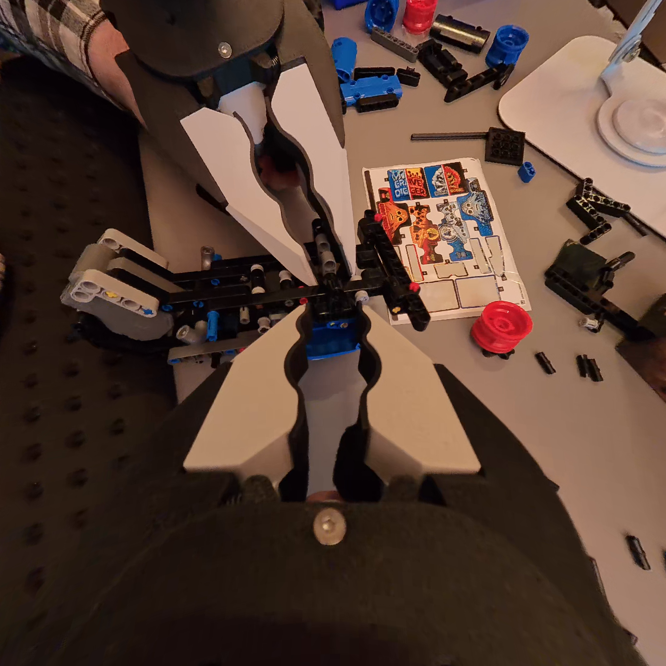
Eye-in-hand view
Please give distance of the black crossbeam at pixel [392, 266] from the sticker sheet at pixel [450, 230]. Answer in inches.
about 4.1 inches

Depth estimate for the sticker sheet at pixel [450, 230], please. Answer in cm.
about 23.0 centimeters

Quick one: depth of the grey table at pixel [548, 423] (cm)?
about 18.9 centimeters

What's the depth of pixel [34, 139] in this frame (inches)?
about 8.7 inches

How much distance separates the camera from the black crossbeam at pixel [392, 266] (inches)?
about 6.4 inches

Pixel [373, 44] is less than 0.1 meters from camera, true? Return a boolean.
false

